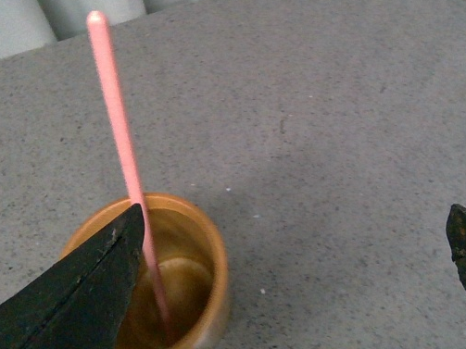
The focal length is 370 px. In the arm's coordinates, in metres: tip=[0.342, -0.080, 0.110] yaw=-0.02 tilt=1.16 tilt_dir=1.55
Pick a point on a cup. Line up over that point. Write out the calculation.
Cup: at (188, 240)
Going straight down, the gripper lands at: (263, 332)
Error right in the picture ≈ -0.051 m
Error up in the picture ≈ 0.042 m
Picture right, in the arm's axes = (cos(yaw), sin(yaw)) = (cos(-0.02), sin(-0.02)) = (1.000, -0.020)
Picture up, in the arm's axes = (-sin(yaw), cos(yaw)) = (0.020, 1.000)
Move = error right × picture right + error up × picture up = -0.051 × (1.000, -0.020) + 0.042 × (0.020, 1.000) = (-0.050, 0.043) m
Target = tip + move = (0.342, -0.080) + (-0.050, 0.043) = (0.292, -0.037) m
Length of the move = √((-0.050)² + 0.043²) = 0.066 m
Lined up before the move (within 0.02 m)? 0.066 ≥ 0.02, so no
